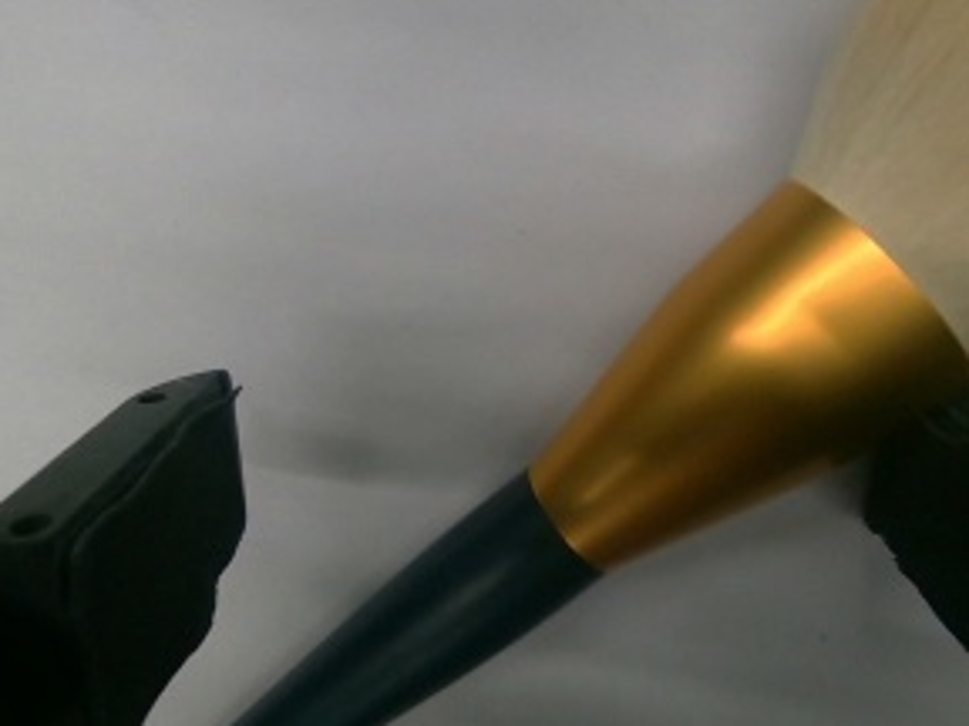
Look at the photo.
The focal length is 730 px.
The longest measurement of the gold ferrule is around 1.9 in.
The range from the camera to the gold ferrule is 3.1 in.
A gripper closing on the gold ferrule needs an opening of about 1.0 in.
